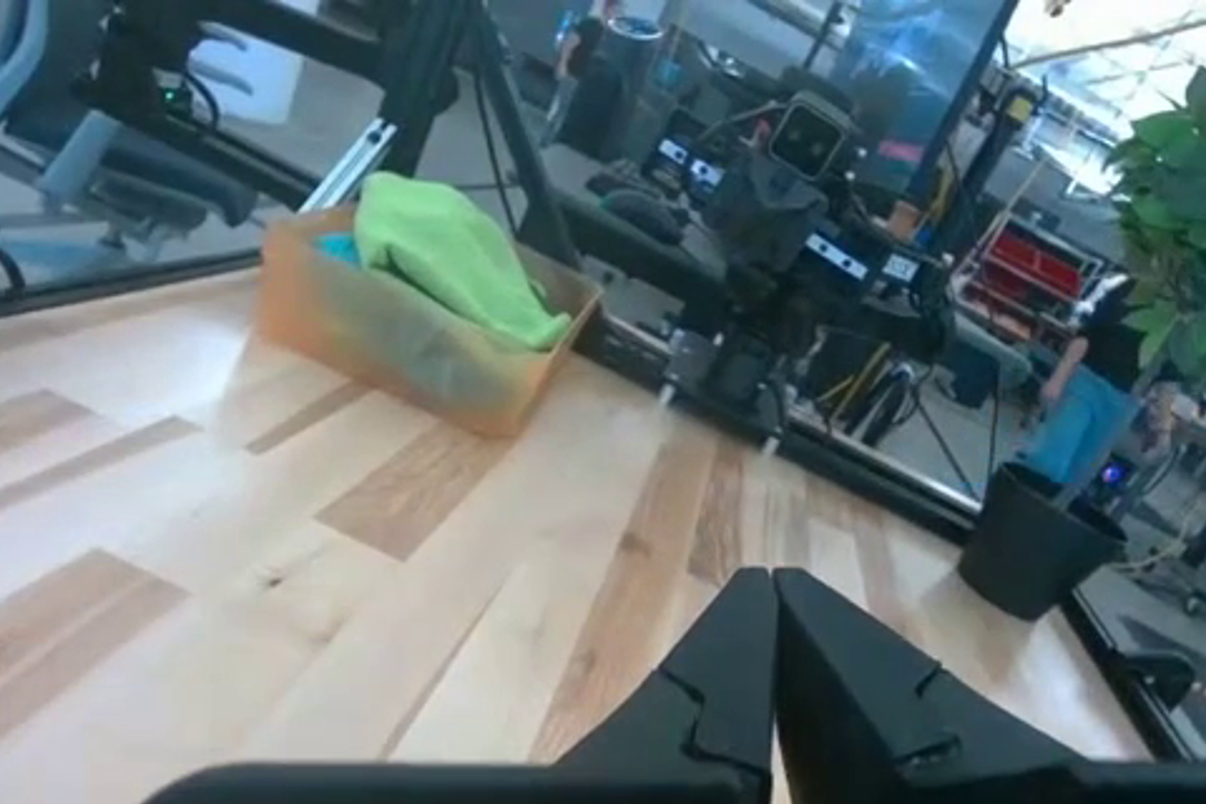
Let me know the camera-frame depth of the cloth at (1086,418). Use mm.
roughly 665 mm
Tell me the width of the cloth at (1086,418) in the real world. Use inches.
roughly 2.0 in
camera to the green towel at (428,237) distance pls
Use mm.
roughly 538 mm
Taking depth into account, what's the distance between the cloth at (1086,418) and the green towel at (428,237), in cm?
roughly 52.6 cm
